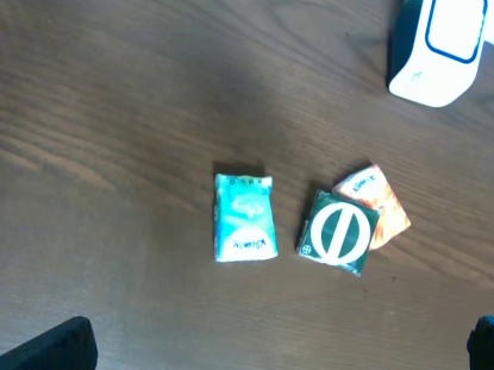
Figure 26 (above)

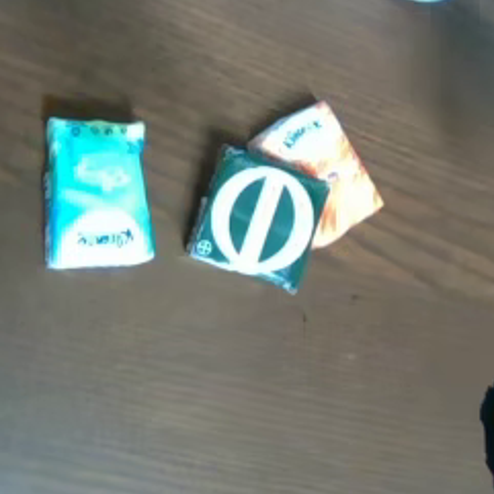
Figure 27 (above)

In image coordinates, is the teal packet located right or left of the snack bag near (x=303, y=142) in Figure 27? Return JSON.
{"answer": "left"}
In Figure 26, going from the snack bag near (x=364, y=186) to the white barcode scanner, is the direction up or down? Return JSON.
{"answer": "up"}
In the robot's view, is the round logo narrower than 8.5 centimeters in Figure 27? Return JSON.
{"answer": true}
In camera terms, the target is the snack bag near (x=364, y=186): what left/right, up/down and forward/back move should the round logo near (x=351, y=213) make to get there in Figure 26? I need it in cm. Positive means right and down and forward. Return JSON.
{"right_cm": 1.9, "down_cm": -2.7, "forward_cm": 3.0}
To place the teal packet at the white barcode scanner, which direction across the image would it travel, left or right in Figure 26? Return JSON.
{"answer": "right"}
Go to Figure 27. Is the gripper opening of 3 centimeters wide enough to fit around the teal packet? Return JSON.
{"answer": false}
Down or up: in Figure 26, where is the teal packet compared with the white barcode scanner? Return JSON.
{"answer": "down"}
